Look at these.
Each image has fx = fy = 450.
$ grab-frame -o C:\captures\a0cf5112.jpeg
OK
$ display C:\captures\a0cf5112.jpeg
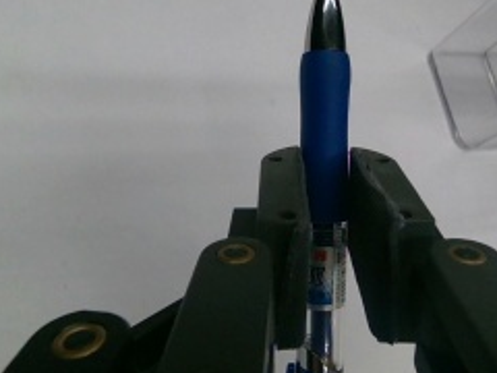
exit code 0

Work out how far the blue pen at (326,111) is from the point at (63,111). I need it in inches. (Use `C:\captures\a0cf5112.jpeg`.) 4 inches.
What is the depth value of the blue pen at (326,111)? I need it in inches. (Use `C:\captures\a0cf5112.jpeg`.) 4 inches.
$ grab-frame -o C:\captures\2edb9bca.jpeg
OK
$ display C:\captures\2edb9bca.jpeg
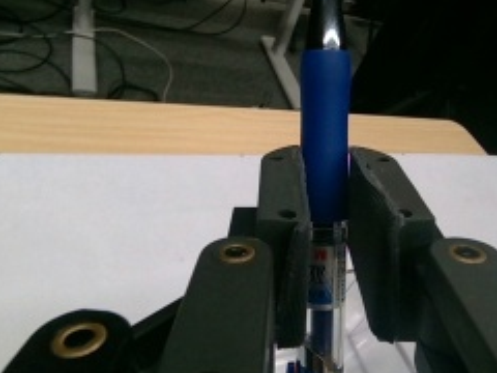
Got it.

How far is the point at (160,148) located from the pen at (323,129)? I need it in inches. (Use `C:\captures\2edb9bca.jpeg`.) 14 inches.
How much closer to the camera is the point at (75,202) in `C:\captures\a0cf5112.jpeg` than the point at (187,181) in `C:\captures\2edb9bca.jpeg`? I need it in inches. 9 inches.
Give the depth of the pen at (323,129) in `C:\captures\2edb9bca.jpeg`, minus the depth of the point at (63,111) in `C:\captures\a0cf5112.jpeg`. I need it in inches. -3 inches.
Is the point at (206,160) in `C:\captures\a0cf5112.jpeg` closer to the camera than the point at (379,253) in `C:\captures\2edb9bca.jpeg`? No.
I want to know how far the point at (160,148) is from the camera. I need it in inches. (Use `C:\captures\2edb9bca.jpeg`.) 17 inches.
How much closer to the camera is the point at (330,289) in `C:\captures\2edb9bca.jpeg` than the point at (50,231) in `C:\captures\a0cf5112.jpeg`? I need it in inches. 2 inches.
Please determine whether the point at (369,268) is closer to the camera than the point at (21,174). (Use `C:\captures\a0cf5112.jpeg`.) Yes.
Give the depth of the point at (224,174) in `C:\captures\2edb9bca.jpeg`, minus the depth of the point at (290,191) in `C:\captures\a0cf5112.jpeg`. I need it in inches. 13 inches.
